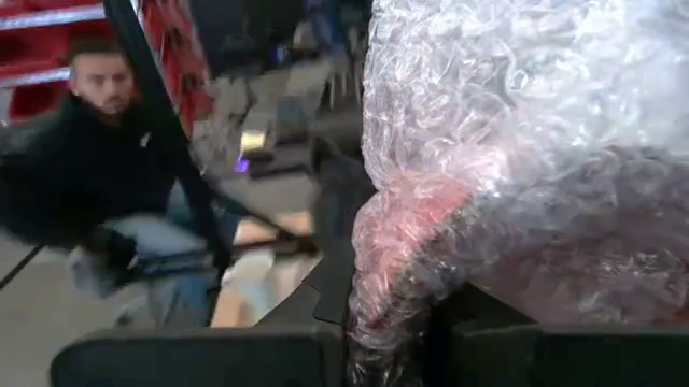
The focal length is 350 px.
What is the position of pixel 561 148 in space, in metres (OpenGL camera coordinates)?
(0.049, 0.010, -0.077)

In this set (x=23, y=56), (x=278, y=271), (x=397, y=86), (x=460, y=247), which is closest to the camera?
(x=460, y=247)

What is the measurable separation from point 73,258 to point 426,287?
989 mm

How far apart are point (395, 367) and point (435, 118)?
0.199ft

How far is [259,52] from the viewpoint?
2.702 m

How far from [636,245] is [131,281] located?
99.4 centimetres

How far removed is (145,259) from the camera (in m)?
0.868

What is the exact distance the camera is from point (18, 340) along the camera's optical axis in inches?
69.79

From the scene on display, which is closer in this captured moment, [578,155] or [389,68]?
[578,155]

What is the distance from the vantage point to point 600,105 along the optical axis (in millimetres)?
79

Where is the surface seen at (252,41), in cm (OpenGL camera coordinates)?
(-69.0, 117.6, -266.7)

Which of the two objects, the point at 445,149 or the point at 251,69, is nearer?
the point at 445,149

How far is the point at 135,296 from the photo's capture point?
1.913m

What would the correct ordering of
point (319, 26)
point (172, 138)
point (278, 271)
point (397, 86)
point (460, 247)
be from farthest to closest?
point (319, 26), point (278, 271), point (172, 138), point (397, 86), point (460, 247)

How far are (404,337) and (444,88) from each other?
0.207 ft

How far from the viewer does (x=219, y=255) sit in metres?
0.835

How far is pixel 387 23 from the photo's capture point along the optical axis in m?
0.115

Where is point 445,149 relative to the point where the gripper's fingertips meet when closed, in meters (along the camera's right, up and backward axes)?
(0.015, 0.030, 0.023)

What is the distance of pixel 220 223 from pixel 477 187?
30.89 inches

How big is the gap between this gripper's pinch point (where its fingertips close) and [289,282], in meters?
0.727

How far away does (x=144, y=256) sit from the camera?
86.6 centimetres

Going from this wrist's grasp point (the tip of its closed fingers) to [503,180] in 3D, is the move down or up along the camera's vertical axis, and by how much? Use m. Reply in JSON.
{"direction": "up", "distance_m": 0.022}

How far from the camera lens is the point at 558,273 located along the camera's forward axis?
0.099m

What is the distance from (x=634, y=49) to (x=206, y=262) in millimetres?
897

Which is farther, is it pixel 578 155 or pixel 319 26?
pixel 319 26

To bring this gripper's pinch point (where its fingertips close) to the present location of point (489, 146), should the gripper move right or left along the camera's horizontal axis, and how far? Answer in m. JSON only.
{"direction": "right", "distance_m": 0.023}

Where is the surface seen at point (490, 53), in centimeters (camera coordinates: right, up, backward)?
(3.8, 3.6, -8.9)
